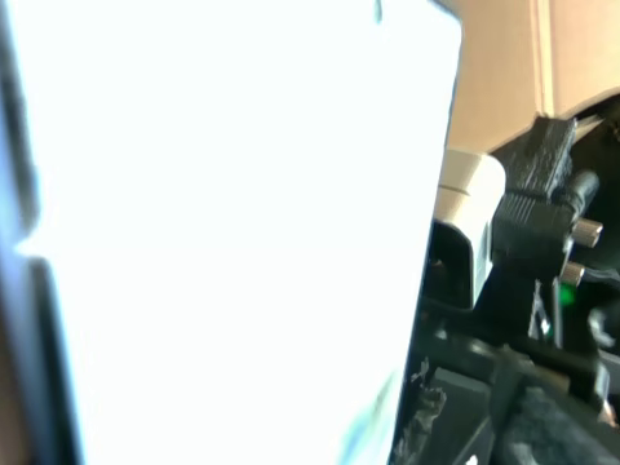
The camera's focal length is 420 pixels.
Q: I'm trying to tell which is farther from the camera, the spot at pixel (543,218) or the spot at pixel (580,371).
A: The spot at pixel (580,371).
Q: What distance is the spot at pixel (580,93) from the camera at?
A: Approximately 75.3 cm.
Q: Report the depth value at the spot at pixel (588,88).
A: Approximately 74.5 cm.
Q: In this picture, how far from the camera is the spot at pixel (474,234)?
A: Approximately 9.1 cm.
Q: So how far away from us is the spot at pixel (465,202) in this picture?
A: Approximately 9.3 cm.
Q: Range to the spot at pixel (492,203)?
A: Approximately 9.5 cm.
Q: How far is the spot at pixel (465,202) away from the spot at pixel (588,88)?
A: Approximately 85.9 cm.
